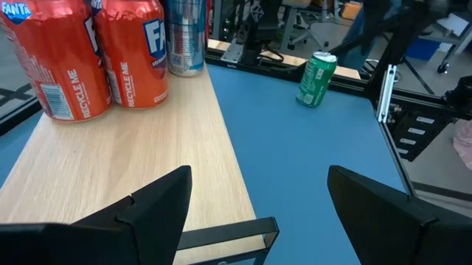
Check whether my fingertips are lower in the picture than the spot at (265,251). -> No.
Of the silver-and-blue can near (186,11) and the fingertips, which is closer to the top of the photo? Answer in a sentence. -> The silver-and-blue can near (186,11) is nearer the top of the photo than the fingertips.
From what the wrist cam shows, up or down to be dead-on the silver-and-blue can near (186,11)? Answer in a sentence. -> To face the silver-and-blue can near (186,11) head-on, the arm should shift in its camera frame up.
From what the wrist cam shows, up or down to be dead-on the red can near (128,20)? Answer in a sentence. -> To face the red can near (128,20) head-on, the arm should shift in its camera frame up.
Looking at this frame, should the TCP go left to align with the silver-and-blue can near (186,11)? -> Yes.
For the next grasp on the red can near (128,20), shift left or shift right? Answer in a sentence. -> For alignment with the red can near (128,20), the direction of travel is left.
